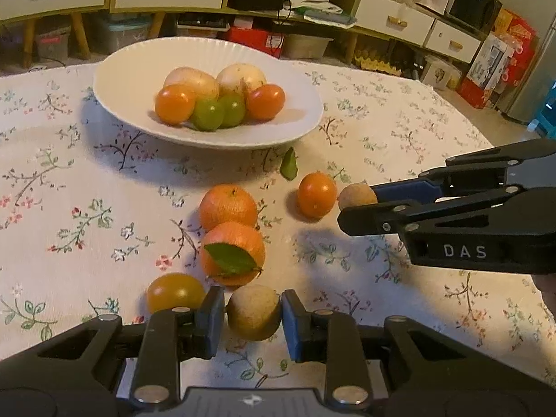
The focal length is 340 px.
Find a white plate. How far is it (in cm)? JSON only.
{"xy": [127, 81], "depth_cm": 28.0}
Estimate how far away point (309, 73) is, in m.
0.431
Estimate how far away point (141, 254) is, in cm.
20.2
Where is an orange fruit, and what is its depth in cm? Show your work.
Pixel: (222, 204)
Endpoints: (198, 209), (255, 204)
Apparent size = √((255 − 198)² + (209 − 204)²) = 57 px
Real size ≈ 3.6 cm
Distance from the camera = focal length × real size ÷ apparent size = 340 × 3.6 ÷ 57 = 21.5 cm
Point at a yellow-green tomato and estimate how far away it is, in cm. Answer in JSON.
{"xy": [175, 289], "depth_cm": 16.7}
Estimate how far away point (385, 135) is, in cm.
36.1
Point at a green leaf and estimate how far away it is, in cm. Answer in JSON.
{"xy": [288, 169], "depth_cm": 28.5}
